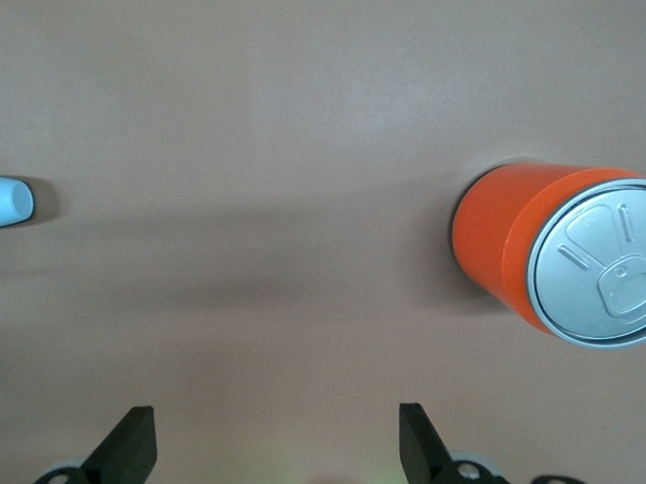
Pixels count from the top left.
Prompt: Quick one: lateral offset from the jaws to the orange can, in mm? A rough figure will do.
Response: Right: 238 mm

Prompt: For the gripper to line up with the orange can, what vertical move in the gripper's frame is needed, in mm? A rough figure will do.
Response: Up: 55 mm

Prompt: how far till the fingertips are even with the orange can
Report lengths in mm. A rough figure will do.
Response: 221 mm

